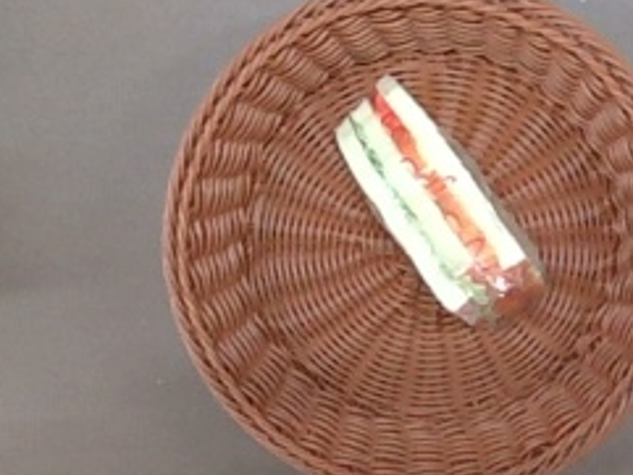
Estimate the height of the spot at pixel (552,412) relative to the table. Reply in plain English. Its height is 3.3 cm.
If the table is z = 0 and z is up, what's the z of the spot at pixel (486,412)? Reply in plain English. It's 1.8 cm up.
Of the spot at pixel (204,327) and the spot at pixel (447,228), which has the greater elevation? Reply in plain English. It's the spot at pixel (447,228).
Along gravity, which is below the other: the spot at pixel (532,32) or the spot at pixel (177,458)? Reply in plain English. It's the spot at pixel (177,458).
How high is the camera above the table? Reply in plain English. The camera is at 61.9 cm.
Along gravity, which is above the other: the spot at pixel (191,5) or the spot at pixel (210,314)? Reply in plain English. The spot at pixel (210,314) is higher.
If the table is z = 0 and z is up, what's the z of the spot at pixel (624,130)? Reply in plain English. It's 4.7 cm up.
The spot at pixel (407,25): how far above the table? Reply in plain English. Its height is 3.9 cm.
